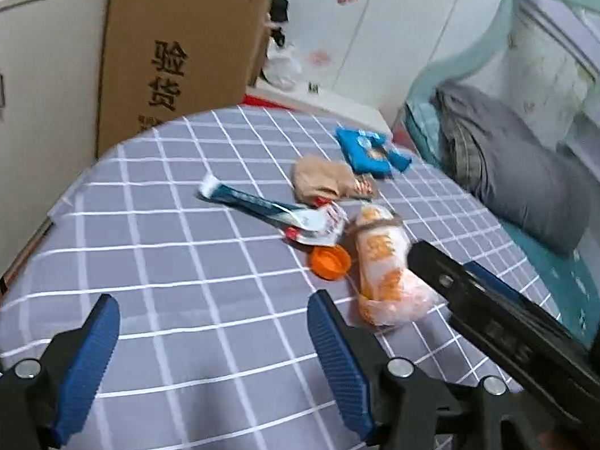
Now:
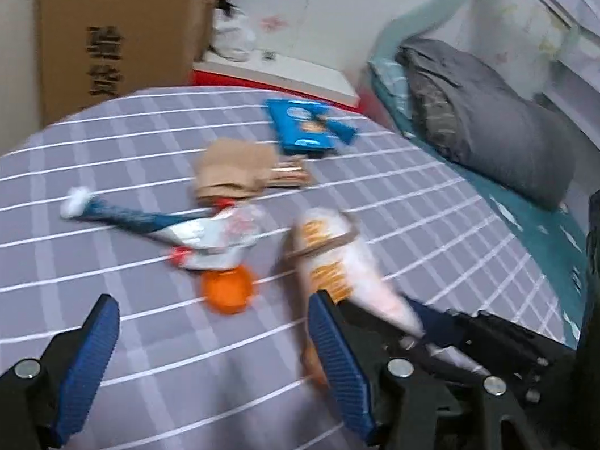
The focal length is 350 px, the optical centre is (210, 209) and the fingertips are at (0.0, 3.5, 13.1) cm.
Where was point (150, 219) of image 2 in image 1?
[270, 204]
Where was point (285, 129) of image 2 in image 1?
[355, 154]
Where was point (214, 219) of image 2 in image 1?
[316, 211]
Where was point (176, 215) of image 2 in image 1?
[288, 205]
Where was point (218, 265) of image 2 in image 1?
[322, 244]
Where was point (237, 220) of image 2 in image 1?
[330, 215]
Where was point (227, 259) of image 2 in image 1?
[326, 240]
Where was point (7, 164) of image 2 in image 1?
[132, 149]
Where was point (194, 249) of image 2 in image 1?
[304, 231]
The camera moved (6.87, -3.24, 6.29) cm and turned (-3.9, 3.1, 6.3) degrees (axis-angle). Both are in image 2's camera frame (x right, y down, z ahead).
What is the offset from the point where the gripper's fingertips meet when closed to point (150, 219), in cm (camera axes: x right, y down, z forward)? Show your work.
Match in image 1: (270, 204)
Lens distortion: small
With the camera's turn undone = (270, 204) rotated by (3.9, -3.1, -6.3) degrees = (249, 175)
Shift in x = 249 - 150 = 99 px
Pixels from centre = 249 - 210 = 39 px
Depth = (focal length · move right - pixels from centre · move ahead) / shift = (350 · 6.87 - 39 · 6.29) / 99 = (2404.5 - 245.31) / 99 = 2159.19 / 99 = 21.8 cm
Right of the camera = (x - centre x) · depth / focal length = (150 - 210) · 21.8 / 350 = -3.7 cm
Down from the camera = (y - centre y) · depth / focal length = (219 - 209) · 21.8 / 350 = 0.6 cm
From the fingertips = (right, down, depth) - fingertips = (-3.7, 0.6, 21.8) - (0.0, 3.5, 13.1) = (-3.7, -2.9, 8.7) cm
Is that point where the fingertips would close? no
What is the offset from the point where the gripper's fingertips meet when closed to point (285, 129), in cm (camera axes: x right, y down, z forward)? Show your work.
Match in image 1: (355, 154)
Lens distortion: too large to triangulate
Depth ≈ 33.1 cm
Right of the camera ≈ 7.4 cm
Down from the camera ≈ -7.8 cm
From the fingertips = (right, down, depth) - fingertips = (7.4, -7.8, 33.1) - (0.0, 3.5, 13.1) = (7.4, -11.3, 20.0) cm
Is that point where the fingertips would close? no
